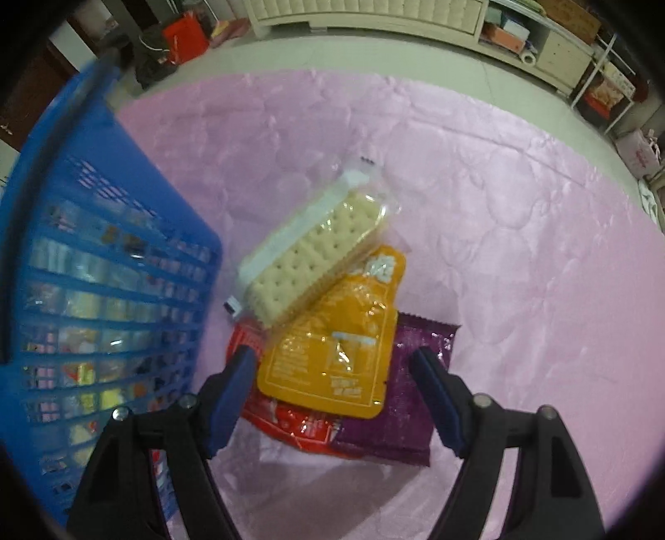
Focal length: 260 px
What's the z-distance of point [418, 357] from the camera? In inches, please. 4.0 in.
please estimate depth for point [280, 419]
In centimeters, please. It's about 11.6 cm away.
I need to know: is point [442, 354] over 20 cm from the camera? no
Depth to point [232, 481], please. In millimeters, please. Looks like 119 mm.
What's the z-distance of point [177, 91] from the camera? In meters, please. 0.199 m or so.
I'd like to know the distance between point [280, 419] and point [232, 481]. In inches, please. It comes to 2.8 in.
